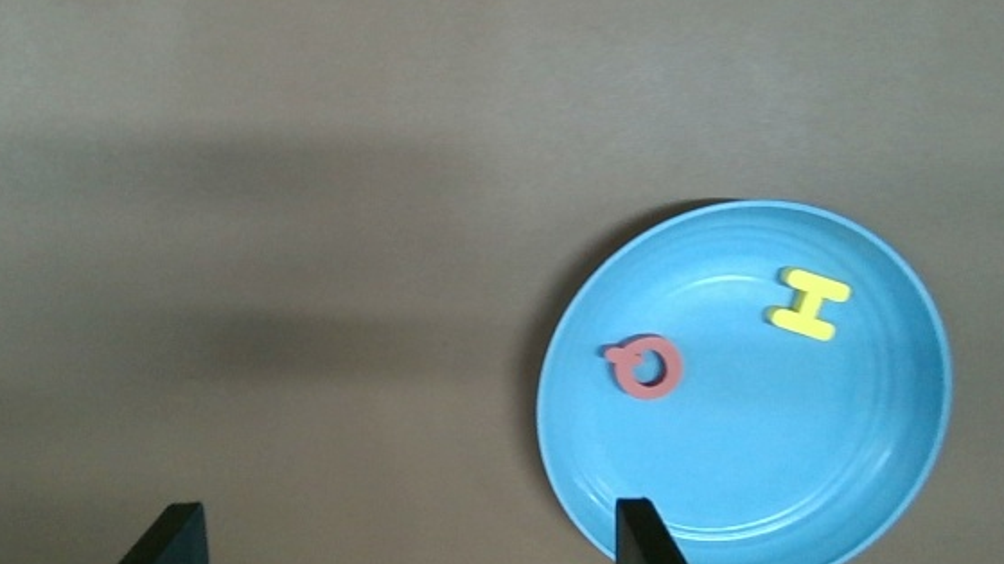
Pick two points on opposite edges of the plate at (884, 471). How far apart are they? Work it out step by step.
Physical size ~ 19.5 cm
Edge pixels: (548, 347), (946, 431)
Size in pixels = sqrt((946 - 548)**2 + (431 - 347)**2) = 407 px
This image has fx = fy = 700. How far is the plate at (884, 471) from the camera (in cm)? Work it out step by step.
Depth = focal length * physical size / size in pixels = 700 * 19.5 / 407 = 33.5 cm
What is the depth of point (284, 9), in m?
0.32
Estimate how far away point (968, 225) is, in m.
0.34
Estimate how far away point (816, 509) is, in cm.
35.1
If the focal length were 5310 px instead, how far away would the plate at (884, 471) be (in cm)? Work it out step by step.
Depth = focal length * physical size / size in pixels = 5310 * 19.5 / 407 = 254.4 cm
